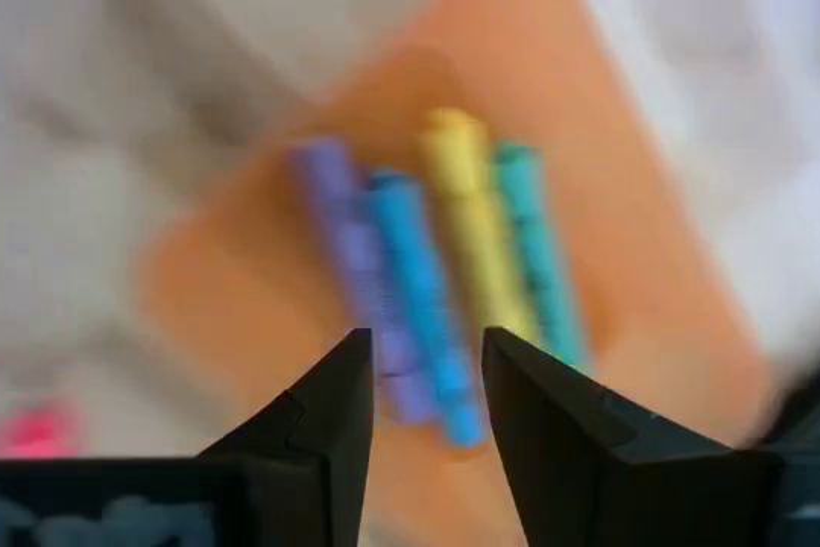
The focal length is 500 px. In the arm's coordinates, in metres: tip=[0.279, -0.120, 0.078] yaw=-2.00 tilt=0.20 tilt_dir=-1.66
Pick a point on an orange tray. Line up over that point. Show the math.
Orange tray: pixel (211, 274)
Spot straight below the gripper: (379, 263)
Offset right in the image ≈ -0.061 m
Offset up in the image ≈ -0.004 m
Image right, in the arm's axes = (cos(yaw), sin(yaw)) = (cos(-2.00), sin(-2.00)) = (-0.416, -0.909)
Image up, in the arm's axes = (-sin(yaw), cos(yaw)) = (0.909, -0.416)
Move = offset right × image right + offset up × image up = -0.061 × (-0.416, -0.909) + (-0.004) × (0.909, -0.416) = (0.022, 0.057) m
Goal = tip + move = (0.279, -0.120) + (0.022, 0.057) = (0.301, -0.063) m
Length of the move = √(0.022² + 0.057²) = 0.061 m
Lined up before moving (within 0.02 m)? 0.061 ≥ 0.02, so no
